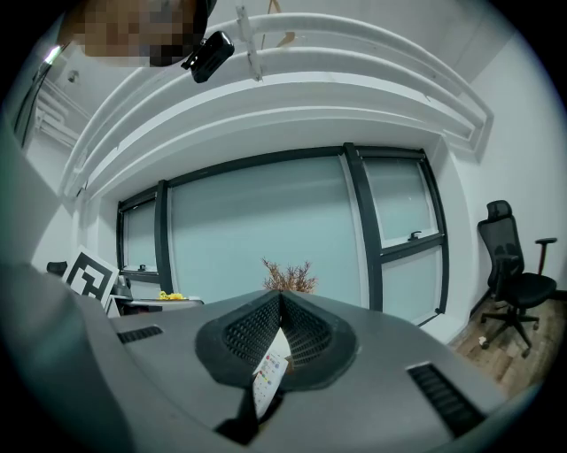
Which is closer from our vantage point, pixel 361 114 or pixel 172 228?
pixel 361 114

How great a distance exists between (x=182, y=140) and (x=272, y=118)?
25.31 inches

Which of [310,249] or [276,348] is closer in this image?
[276,348]

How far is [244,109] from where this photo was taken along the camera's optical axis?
0.728 metres

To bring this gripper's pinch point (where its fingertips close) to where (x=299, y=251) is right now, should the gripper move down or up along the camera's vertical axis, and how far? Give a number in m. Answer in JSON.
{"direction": "down", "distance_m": 0.136}

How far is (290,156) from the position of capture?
97.6 centimetres

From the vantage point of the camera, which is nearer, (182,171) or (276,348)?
(276,348)

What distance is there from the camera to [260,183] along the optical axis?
1.001 m

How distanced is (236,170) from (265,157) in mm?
258

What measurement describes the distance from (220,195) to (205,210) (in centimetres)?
16.6

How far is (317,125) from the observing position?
0.723 metres

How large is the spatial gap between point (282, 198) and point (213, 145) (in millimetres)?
615

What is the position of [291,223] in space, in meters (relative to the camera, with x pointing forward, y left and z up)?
(0.950, -0.066, 0.011)

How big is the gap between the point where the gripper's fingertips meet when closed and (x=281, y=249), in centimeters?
83.4

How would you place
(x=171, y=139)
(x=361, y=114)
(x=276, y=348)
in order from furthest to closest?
(x=171, y=139) > (x=361, y=114) > (x=276, y=348)

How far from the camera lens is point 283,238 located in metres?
0.940

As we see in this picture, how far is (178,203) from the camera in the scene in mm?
1025

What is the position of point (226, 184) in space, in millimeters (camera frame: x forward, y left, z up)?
(1016, 458, 330)

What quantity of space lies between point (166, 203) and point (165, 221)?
0.180 m

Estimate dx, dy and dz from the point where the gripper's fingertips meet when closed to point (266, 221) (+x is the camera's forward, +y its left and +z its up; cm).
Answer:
(85.5, 11.2, 7.7)

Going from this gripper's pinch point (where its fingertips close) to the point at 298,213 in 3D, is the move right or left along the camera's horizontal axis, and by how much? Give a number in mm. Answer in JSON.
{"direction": "right", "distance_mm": 119}

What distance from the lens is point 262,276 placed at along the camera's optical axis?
3.000ft

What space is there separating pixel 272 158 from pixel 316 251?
778mm

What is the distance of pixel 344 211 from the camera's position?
3.089 ft

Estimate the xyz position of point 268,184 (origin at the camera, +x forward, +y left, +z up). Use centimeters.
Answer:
(99.6, 10.6, 31.1)

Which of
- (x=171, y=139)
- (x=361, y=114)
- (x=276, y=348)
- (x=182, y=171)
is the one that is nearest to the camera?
(x=276, y=348)

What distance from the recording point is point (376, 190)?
94.3cm
